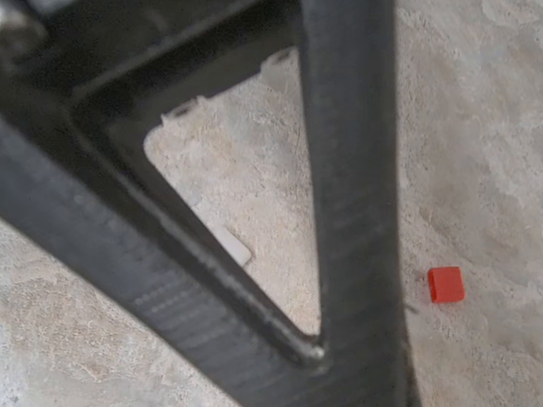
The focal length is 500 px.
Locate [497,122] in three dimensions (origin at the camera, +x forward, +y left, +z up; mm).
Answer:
(314, -142, 45)

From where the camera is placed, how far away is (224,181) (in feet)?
0.916

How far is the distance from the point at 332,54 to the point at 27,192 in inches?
1.42

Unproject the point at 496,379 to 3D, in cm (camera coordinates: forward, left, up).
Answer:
(24.3, -11.9, -8.6)

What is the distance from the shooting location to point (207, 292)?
6.4cm

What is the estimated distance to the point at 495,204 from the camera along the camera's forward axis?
28.9cm

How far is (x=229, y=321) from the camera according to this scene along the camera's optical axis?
64mm

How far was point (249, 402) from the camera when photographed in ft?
0.216

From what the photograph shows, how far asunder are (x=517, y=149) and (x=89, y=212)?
0.302 metres

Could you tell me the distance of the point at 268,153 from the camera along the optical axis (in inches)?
11.41

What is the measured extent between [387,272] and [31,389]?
215 mm

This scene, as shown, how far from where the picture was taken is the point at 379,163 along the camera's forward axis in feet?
0.189

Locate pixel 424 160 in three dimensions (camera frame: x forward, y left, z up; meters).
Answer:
(0.298, -0.090, 0.022)

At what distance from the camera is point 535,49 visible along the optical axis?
342mm

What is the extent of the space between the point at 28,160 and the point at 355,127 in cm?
3.5

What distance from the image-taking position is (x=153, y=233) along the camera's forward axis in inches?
2.57
